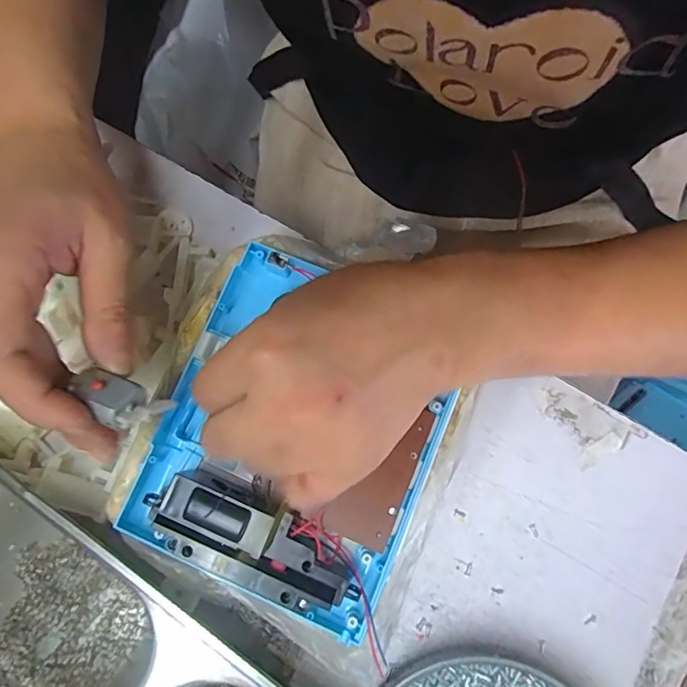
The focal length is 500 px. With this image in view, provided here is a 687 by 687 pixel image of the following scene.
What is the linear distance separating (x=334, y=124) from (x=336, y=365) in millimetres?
250

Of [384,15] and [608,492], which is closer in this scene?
[384,15]

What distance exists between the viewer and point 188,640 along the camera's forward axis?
237 mm

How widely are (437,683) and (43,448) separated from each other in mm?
252

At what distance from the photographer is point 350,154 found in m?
0.374

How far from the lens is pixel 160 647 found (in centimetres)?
23.8

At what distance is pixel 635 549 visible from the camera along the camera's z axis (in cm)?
28.5

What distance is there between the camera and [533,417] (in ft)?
0.981

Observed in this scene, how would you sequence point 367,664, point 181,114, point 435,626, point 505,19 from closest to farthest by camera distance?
point 505,19
point 367,664
point 435,626
point 181,114

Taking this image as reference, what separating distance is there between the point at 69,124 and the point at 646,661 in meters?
0.389

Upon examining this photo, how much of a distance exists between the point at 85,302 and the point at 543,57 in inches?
8.01

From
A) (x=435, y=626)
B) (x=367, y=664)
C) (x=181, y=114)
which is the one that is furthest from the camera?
(x=181, y=114)

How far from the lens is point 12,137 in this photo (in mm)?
216

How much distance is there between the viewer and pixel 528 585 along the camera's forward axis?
280mm

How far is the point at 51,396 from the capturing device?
0.176 metres

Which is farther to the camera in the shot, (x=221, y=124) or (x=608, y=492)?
(x=221, y=124)

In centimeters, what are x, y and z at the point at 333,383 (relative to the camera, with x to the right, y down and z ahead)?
(-0.4, 1.5, 18.8)

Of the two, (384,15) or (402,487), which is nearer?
(384,15)

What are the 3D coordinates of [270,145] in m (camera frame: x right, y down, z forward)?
(-0.067, -0.180, 0.454)

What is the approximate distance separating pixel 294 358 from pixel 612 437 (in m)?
0.211

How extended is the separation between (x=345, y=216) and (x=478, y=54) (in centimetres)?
20.2

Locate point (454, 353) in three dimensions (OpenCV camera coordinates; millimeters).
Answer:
(45, 4, 209)

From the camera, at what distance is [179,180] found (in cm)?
32.6
